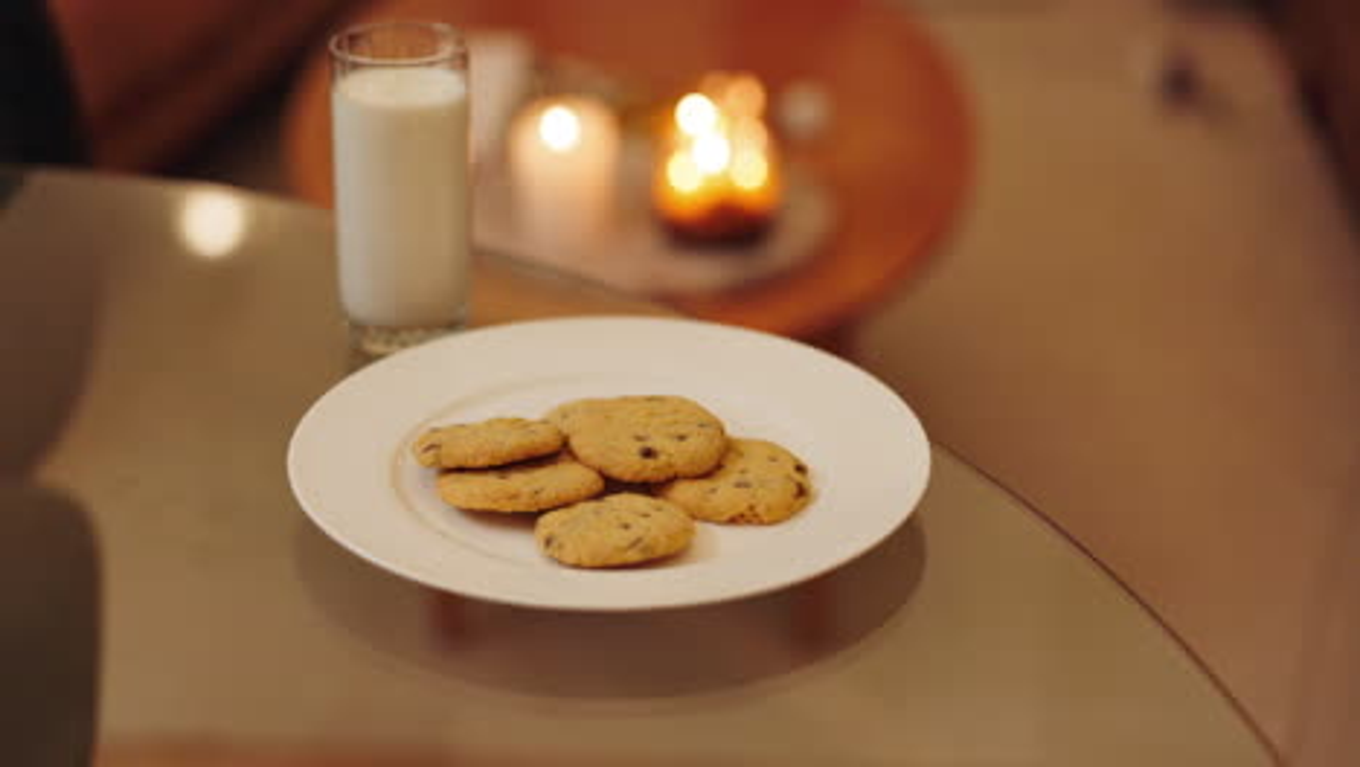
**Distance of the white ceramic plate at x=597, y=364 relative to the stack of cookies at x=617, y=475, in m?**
Approx. 0.118 metres.

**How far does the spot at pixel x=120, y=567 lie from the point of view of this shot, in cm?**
Approx. 108.9 centimetres.

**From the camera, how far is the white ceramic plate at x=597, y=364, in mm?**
Approx. 1165 millimetres.

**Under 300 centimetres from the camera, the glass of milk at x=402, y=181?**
Yep.

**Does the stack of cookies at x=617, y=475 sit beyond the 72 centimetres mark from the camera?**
Yep.

